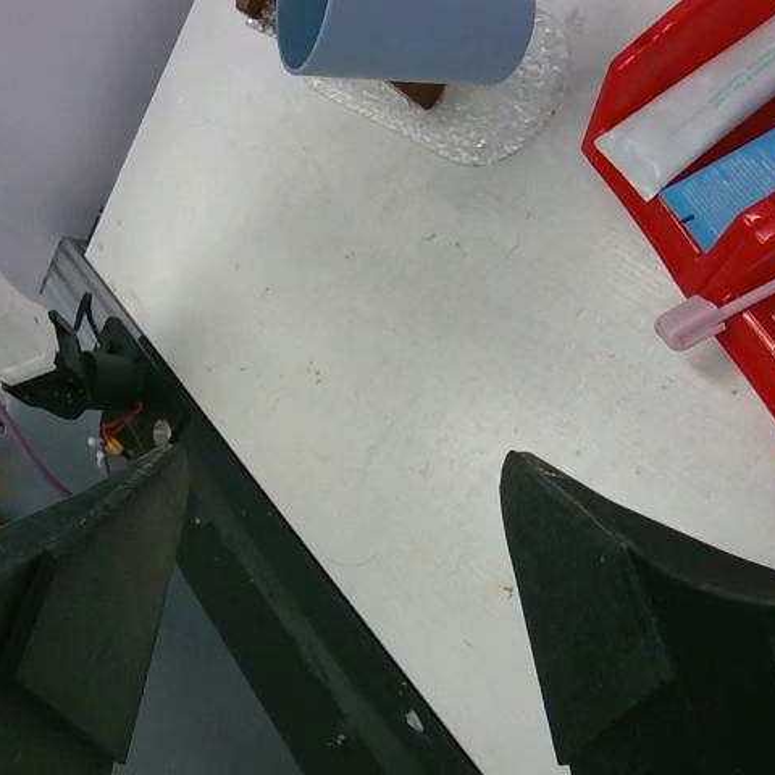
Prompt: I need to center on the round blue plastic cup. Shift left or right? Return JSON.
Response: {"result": "right"}

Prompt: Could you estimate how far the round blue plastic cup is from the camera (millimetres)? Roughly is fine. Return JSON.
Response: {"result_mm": 329}

